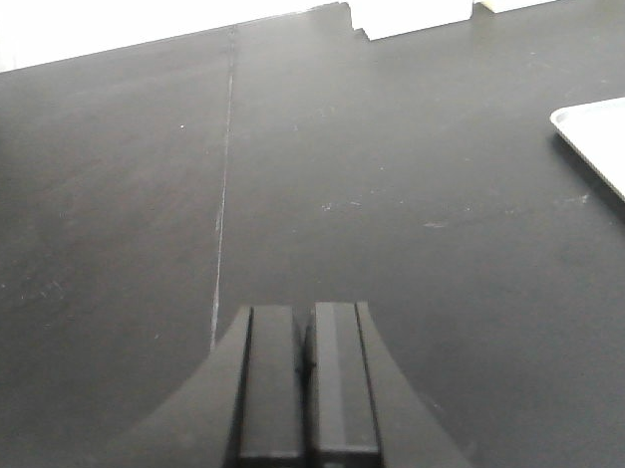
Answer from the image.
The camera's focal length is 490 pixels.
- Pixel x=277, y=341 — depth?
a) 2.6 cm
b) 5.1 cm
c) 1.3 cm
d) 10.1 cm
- d) 10.1 cm
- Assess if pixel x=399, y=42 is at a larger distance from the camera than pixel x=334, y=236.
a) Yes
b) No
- a) Yes
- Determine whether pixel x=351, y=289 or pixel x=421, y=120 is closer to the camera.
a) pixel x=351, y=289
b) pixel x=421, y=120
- a) pixel x=351, y=289
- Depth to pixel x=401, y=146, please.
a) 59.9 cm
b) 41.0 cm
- b) 41.0 cm
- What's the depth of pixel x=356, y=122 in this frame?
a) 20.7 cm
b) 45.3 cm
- b) 45.3 cm
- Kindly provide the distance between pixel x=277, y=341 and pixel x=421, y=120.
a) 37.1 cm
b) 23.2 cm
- a) 37.1 cm
